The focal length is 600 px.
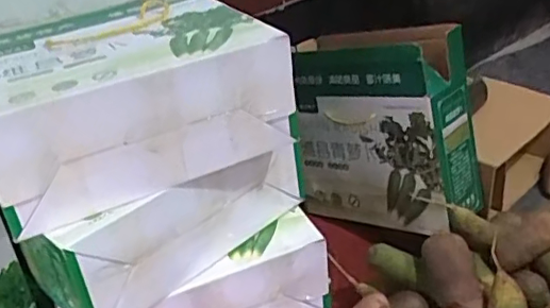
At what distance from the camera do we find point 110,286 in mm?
680

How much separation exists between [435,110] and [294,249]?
385 mm

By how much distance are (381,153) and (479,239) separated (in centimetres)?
22.9

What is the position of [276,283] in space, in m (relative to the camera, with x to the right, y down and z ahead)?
(0.001, 0.175, 0.813)

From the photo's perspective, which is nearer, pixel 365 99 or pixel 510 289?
pixel 510 289

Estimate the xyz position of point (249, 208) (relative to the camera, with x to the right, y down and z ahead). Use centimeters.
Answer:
(-3.6, 7.7, 84.6)

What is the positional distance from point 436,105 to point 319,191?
14.84 inches

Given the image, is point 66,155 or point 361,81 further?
point 361,81

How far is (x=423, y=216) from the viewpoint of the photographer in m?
1.094

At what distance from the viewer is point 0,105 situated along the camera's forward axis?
1.973ft

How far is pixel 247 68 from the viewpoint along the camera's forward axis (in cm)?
68.1

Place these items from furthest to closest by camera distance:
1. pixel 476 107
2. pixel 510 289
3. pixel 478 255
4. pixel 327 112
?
pixel 476 107 → pixel 327 112 → pixel 478 255 → pixel 510 289

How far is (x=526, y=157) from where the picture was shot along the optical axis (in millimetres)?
1414

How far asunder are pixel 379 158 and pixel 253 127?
46.5 centimetres

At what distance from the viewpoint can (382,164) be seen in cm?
112.4

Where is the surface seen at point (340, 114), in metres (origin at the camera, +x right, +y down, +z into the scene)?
(0.128, -0.078, 1.159)

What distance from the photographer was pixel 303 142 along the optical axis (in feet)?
4.174

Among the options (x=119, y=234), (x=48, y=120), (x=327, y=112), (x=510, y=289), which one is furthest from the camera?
(x=327, y=112)

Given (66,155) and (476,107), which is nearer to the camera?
(66,155)

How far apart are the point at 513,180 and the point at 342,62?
2.092 feet

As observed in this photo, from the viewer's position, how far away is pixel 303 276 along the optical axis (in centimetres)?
82.7

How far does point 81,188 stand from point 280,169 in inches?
11.53

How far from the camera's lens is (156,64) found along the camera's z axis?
65.4 cm
